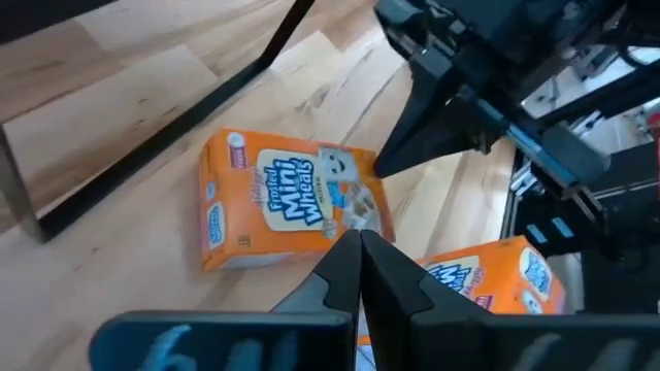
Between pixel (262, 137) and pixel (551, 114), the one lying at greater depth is pixel (551, 114).
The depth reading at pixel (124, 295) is 6.6 inches.
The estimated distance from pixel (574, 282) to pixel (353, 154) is 107.6 inches.
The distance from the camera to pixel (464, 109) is 7.9 inches.
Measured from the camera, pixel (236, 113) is 9.7 inches away.
